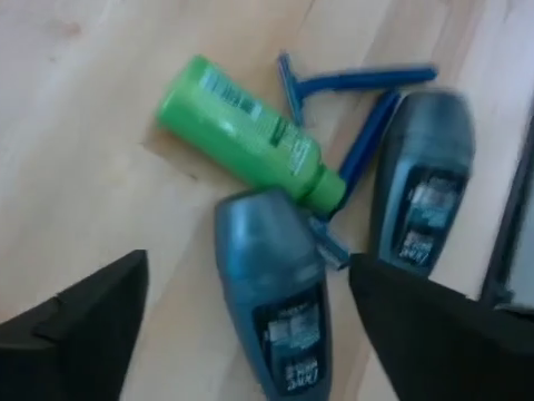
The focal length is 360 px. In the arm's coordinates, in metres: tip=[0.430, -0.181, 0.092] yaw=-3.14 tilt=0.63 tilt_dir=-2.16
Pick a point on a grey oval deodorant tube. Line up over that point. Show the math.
Grey oval deodorant tube: pixel (274, 292)
Going straight down, the gripper lands at: (183, 266)
Error right in the picture ≈ 0.026 m
Error up in the picture ≈ -0.010 m
Picture right, in the arm's axes = (cos(yaw), sin(yaw)) = (cos(-3.14), sin(-3.14)) = (-1.000, -0.002)
Picture up, in the arm's axes = (-sin(yaw), cos(yaw)) = (0.002, -1.000)
Move = error right · picture right + error up · picture up = 0.026 · (-1.000, -0.002) + (-0.010) · (0.002, -1.000) = (-0.026, 0.010) m
Goal = tip + move = (0.430, -0.181) + (-0.026, 0.010) = (0.404, -0.171) m
Distance to move = √((-0.026)² + 0.010²) = 0.028 m
Lined up before the move (within 0.02 m)? 0.028 ≥ 0.02, so no
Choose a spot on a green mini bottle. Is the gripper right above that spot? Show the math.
Green mini bottle: pixel (243, 120)
Going straight down, the gripper lands at: (183, 266)
Error right in the picture ≈ 0.017 m
Error up in the picture ≈ 0.065 m
Picture right, in the arm's axes = (cos(yaw), sin(yaw)) = (cos(-3.14), sin(-3.14)) = (-1.000, -0.002)
Picture up, in the arm's axes = (-sin(yaw), cos(yaw)) = (0.002, -1.000)
Move = error right · picture right + error up · picture up = 0.017 · (-1.000, -0.002) + 0.065 · (0.002, -1.000) = (-0.017, -0.065) m
Goal = tip + move = (0.430, -0.181) + (-0.017, -0.065) = (0.413, -0.246) m
Distance to move = √((-0.017)² + (-0.065)²) = 0.067 m
Lined up (within 0.02 m)? 0.067 ≥ 0.02, so no
